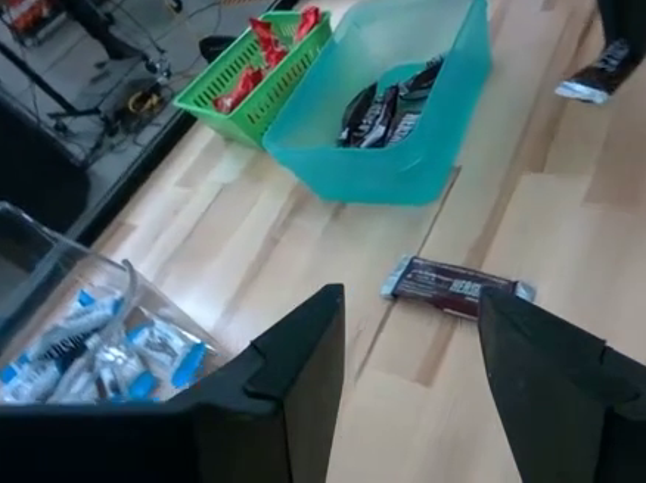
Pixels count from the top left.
the dark chocolate bar near column 443, row 284 along-axis offset from the fingertips (inches) = 6.0
the dark chocolate bar near column 443, row 284 left-right relation to gripper = right
